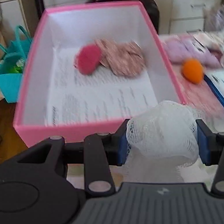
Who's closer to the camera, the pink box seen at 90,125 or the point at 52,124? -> That's the pink box seen at 90,125.
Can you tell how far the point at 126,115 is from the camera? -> Somewhere near 36 centimeters.
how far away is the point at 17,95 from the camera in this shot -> Looks like 100 centimeters.
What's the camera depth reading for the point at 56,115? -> The point at 56,115 sits about 37 centimeters away.
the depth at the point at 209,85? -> 39 centimeters from the camera.
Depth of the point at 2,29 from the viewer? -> It's 114 centimeters away.
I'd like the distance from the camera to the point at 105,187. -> That's 7 centimeters.
